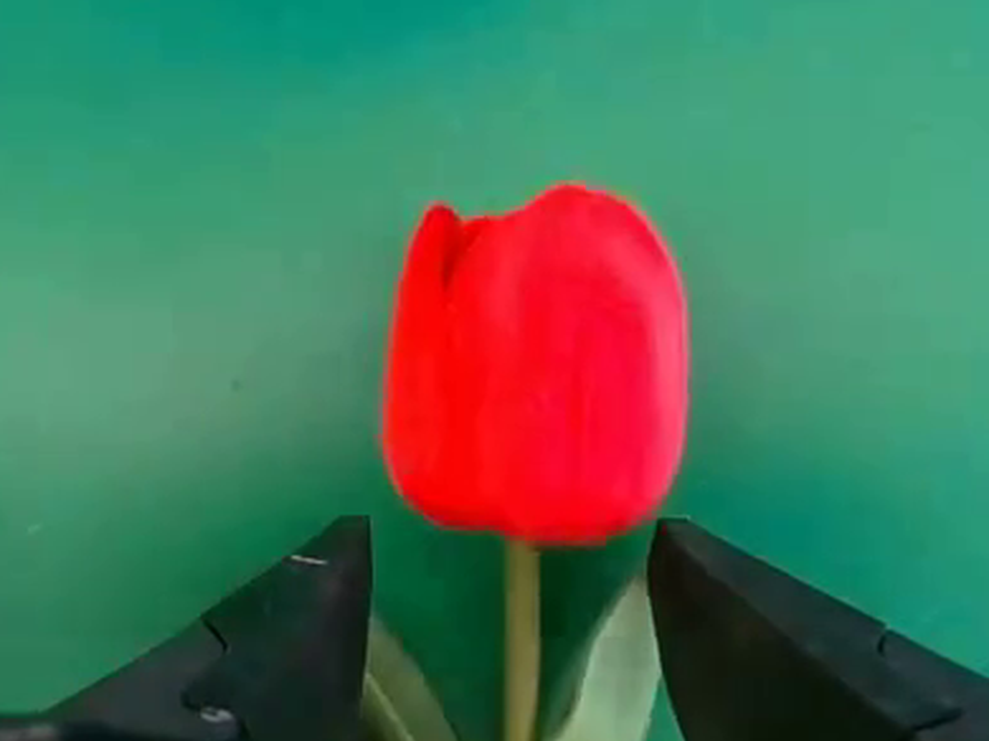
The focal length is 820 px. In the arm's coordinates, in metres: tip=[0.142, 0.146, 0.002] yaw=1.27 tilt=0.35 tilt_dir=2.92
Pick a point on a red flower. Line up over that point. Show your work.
Red flower: at (536, 356)
Going straight down, the gripper lands at: (481, 539)
Gap right in the image ≈ 0.005 m
Gap up in the image ≈ 0.026 m
Image right, in the arm's axes = (cos(yaw), sin(yaw)) = (cos(1.27), sin(1.27)) = (0.296, 0.955)
Image up, in the arm's axes = (-sin(yaw), cos(yaw)) = (-0.955, 0.296)
Move = gap right · image right + gap up · image up = 0.005 · (0.296, 0.955) + 0.026 · (-0.955, 0.296) = (-0.023, 0.012) m
Goal = tip + move = (0.142, 0.146) + (-0.023, 0.012) = (0.119, 0.158) m
Length of the move = √((-0.023)² + 0.012²) = 0.026 m
Lined up already (within 0.02 m)? 0.026 ≥ 0.02, so no
